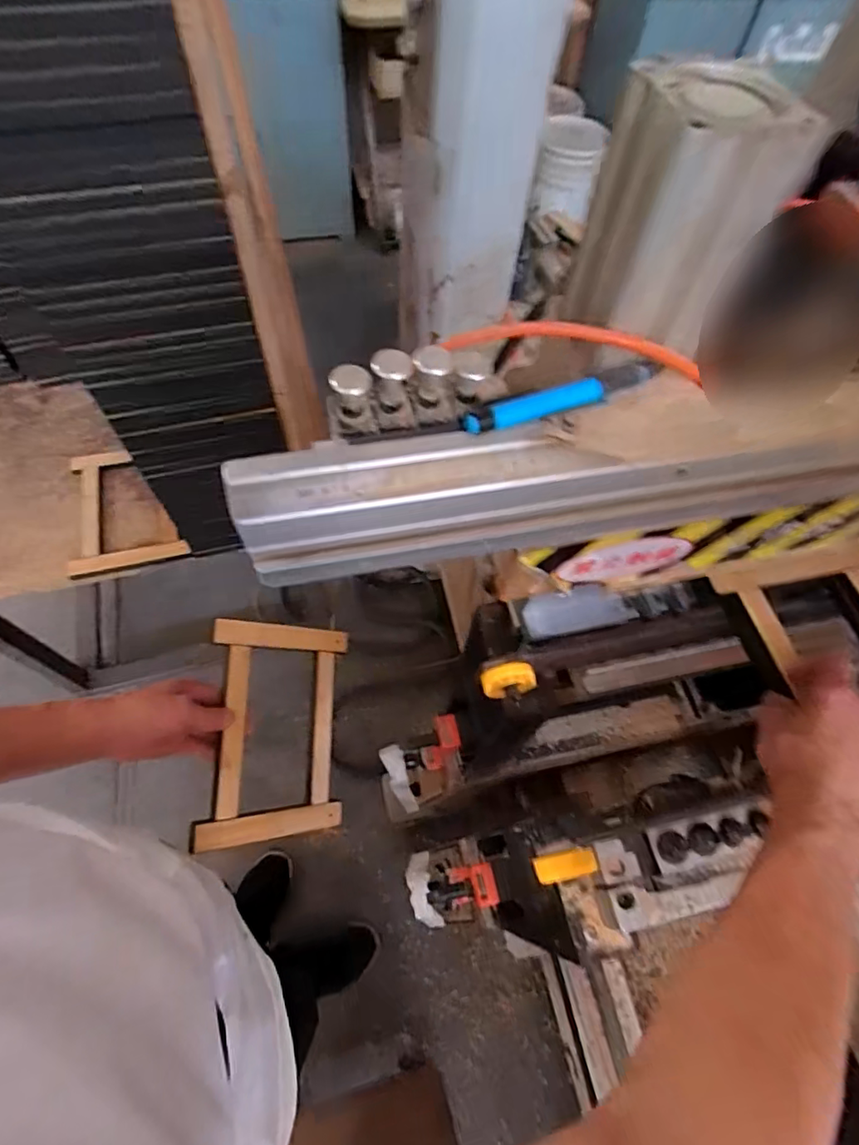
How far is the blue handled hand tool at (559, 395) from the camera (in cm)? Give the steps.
Edges: (462, 428), (657, 370)
Real size parallel to the image plane ≈ 11.2 cm
Size in the image = √((657 - 462)² + (428 - 370)²) = 203 px
Focal length ≈ 550 px
Distance = focal length · real size / size in the image = 550 · 11.2 / 203 = 30.3 cm
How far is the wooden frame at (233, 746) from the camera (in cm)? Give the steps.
Edges: (287, 624), (262, 843)
Real size parallel to the image plane ≈ 26.0 cm
Size in the image = √((287 - 262)² + (843 - 624)²) = 220 px
Distance = focal length · real size / size in the image = 550 · 26.0 / 220 = 65.0 cm
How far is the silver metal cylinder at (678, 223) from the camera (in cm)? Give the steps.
Edges: (740, 60), (659, 341)
Real size parallel to the image plane ≈ 14.7 cm
Size in the image = √((740 - 659)² + (341 - 60)²) = 292 px
Distance = focal length · real size / size in the image = 550 · 14.7 / 292 = 27.7 cm
